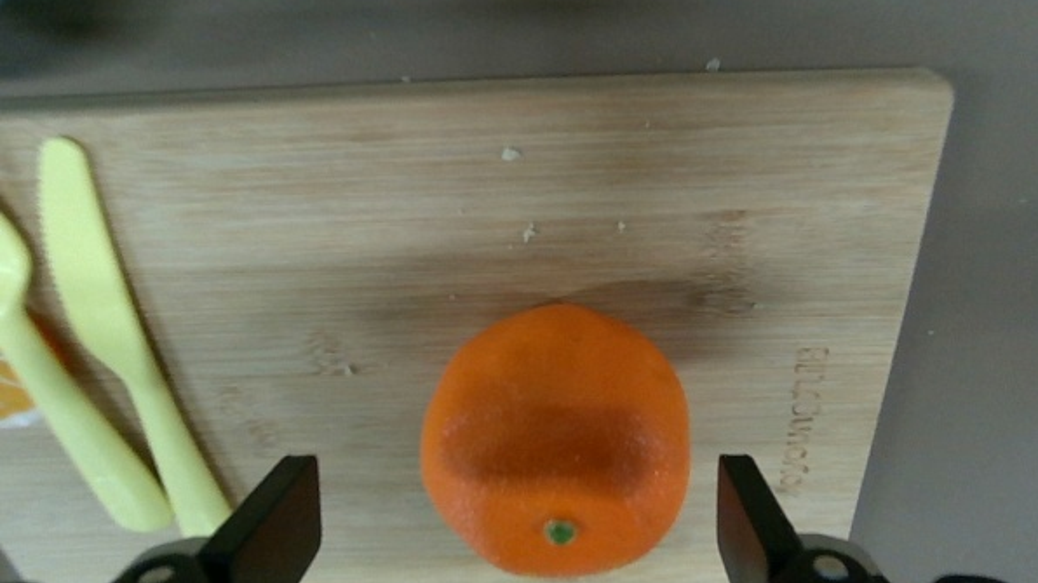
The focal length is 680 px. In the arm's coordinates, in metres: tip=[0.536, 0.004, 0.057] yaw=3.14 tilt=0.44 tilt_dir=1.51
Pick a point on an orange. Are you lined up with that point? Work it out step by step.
Orange: pixel (554, 432)
Going straight down, the gripper lands at: (520, 469)
Offset right in the image ≈ 0.009 m
Offset up in the image ≈ 0.013 m
Image right, in the arm's axes = (cos(yaw), sin(yaw)) = (cos(3.14), sin(3.14)) = (-1.000, 0.002)
Image up, in the arm's axes = (-sin(yaw), cos(yaw)) = (-0.002, -1.000)
Move = offset right × image right + offset up × image up = 0.009 × (-1.000, 0.002) + 0.013 × (-0.002, -1.000) = (-0.009, -0.013) m
Target = tip + move = (0.536, 0.004) + (-0.009, -0.013) = (0.527, -0.009) m
Distance to move = √((-0.009)² + (-0.013)²) = 0.016 m
Lined up (within 0.02 m)? 0.016 < 0.02, so yes
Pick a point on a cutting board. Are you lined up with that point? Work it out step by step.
Cutting board: pixel (319, 241)
Going straight down, the gripper lands at: (520, 469)
Offset right in the image ≈ -0.059 m
Offset up in the image ≈ 0.035 m
Image right, in the arm's axes = (cos(yaw), sin(yaw)) = (cos(3.14), sin(3.14)) = (-1.000, 0.002)
Image up, in the arm's axes = (-sin(yaw), cos(yaw)) = (-0.002, -1.000)
Move = offset right × image right + offset up × image up = -0.059 × (-1.000, 0.002) + 0.035 × (-0.002, -1.000) = (0.059, -0.035) m
Target = tip + move = (0.536, 0.004) + (0.059, -0.035) = (0.595, -0.031) m
Distance to move = √(0.059² + (-0.035)²) = 0.069 m
Lined up (within 0.02 m)? 0.069 ≥ 0.02, so no
